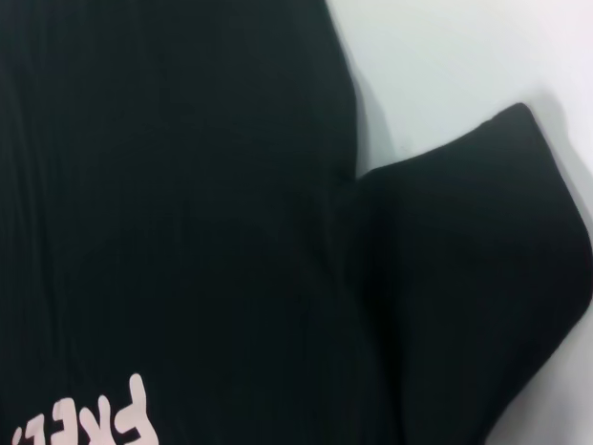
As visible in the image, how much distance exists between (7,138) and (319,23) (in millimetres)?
332

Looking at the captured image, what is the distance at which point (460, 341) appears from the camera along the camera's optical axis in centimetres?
20.8

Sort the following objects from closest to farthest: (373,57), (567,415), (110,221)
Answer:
(567,415)
(373,57)
(110,221)

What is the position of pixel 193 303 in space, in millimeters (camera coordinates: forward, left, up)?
(308, 55, -43)

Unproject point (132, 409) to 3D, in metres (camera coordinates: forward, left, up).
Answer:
(0.333, 0.094, -0.107)

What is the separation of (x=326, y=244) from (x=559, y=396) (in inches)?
4.21

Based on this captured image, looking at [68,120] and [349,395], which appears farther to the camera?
[68,120]

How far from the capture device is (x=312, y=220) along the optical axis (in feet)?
0.849

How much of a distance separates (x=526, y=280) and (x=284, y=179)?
121 mm

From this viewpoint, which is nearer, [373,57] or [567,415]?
[567,415]

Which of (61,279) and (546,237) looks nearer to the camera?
(546,237)

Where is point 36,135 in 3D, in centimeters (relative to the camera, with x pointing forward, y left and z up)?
(45.1, 20.0, 6.7)

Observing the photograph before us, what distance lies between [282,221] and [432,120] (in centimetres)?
8.4

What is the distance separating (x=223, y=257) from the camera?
29.6 cm

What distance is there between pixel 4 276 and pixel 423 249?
1.214 feet

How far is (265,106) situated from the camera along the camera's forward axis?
11.34 inches

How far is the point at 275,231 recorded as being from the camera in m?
0.274

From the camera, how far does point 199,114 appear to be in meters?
0.322

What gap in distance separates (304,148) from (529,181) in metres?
0.104

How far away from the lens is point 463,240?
0.699ft

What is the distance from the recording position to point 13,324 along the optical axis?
0.443m

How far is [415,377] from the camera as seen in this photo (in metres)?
0.219

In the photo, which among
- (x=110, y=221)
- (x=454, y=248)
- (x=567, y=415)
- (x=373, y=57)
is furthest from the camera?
(x=110, y=221)
